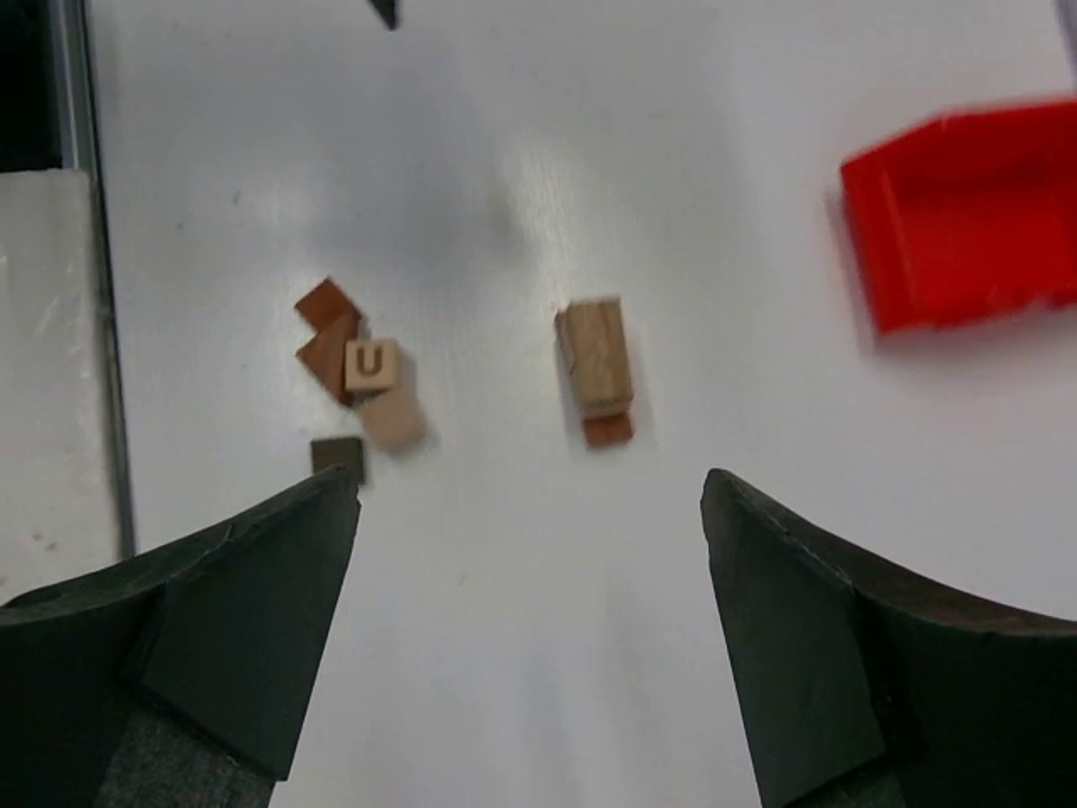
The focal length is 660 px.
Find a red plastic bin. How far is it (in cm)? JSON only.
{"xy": [968, 209], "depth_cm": 46.1}
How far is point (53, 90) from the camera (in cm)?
43.3
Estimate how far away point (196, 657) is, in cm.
8.3
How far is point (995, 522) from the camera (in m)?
0.436
